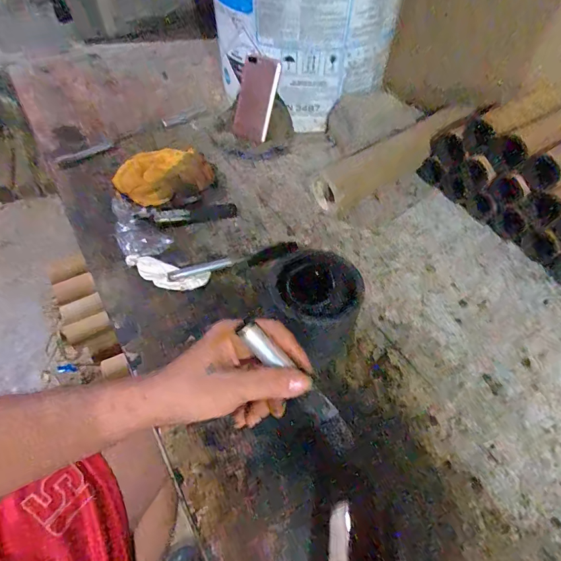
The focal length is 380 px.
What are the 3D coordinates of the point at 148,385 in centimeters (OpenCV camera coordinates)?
(-10.5, 8.3, 30.3)

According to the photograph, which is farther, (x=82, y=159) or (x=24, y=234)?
(x=24, y=234)

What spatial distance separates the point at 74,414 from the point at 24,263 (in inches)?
39.51

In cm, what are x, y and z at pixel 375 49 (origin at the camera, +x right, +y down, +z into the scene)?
(17.2, -41.6, 68.9)

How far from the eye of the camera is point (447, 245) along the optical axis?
594mm

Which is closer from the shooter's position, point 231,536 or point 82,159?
point 231,536

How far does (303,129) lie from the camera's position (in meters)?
0.767

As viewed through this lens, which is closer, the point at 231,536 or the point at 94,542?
the point at 231,536

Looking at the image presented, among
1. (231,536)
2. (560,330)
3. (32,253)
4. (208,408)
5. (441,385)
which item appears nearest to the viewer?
(208,408)

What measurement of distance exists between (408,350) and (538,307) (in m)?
0.208

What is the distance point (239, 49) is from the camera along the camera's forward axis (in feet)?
2.287

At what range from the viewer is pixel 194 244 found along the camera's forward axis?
57.5cm

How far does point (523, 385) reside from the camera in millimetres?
452

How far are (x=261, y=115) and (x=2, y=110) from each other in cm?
64.3

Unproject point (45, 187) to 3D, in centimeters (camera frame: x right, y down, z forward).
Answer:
(-73.4, -28.9, 119.6)

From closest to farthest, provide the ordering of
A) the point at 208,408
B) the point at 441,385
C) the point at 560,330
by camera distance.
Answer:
the point at 208,408
the point at 441,385
the point at 560,330

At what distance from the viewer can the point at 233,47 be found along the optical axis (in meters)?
0.738

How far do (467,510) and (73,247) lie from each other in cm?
106.7

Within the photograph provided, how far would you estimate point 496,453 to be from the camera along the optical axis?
0.400 metres

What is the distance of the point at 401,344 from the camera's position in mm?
477

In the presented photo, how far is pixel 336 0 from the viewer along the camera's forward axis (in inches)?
23.54

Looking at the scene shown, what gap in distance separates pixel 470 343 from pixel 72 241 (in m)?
1.038

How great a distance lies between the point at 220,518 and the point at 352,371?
20.1 centimetres
